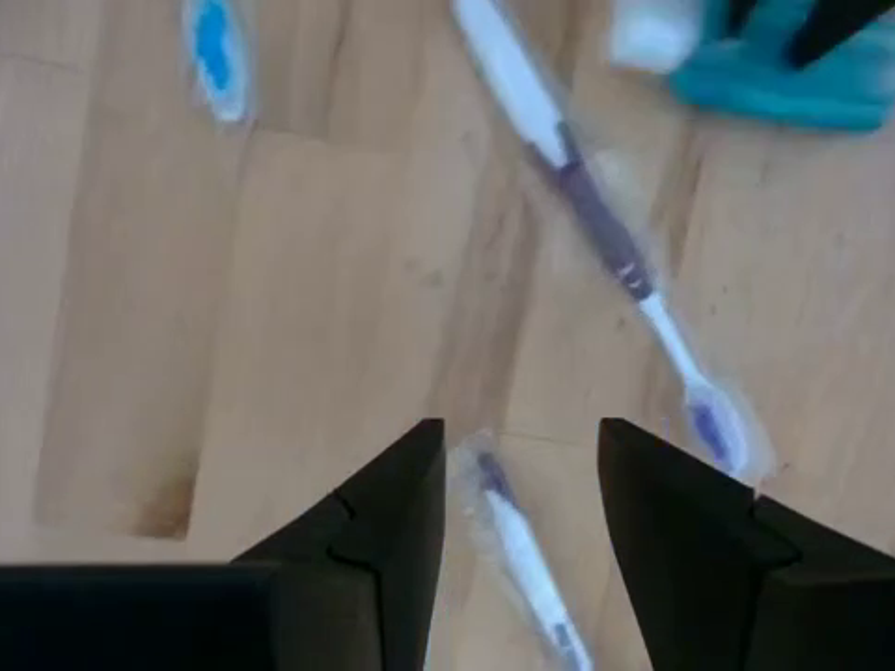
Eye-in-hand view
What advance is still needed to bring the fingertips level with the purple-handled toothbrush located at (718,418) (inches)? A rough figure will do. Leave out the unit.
3
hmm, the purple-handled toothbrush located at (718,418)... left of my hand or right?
right
